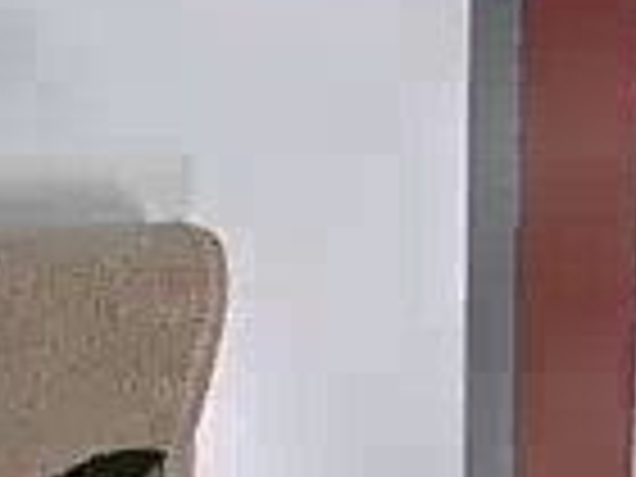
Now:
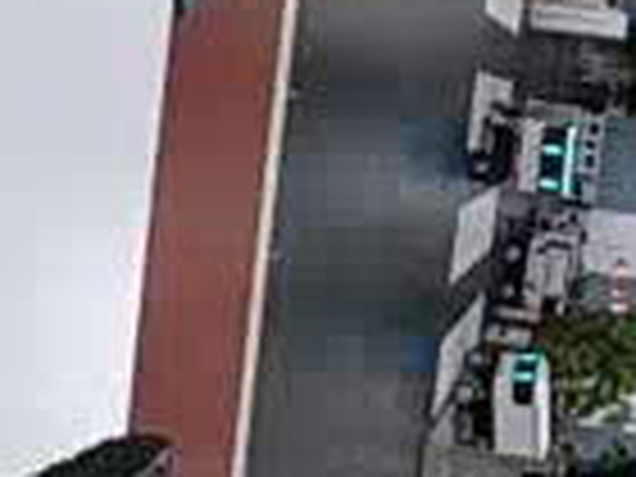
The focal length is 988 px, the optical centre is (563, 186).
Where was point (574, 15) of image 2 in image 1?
out of view
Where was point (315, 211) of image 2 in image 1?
out of view
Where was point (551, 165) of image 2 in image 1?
out of view
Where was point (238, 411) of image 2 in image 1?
out of view
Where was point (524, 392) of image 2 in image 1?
out of view
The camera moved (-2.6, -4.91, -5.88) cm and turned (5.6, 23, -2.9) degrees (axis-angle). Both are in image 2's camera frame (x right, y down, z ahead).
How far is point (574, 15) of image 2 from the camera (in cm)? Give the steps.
Match in image 1: out of view, so can't triangulate
Depth by eye ≈ 913.7 cm
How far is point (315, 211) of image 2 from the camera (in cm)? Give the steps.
Match in image 1: out of view, so can't triangulate
Depth by eye ≈ 365.1 cm
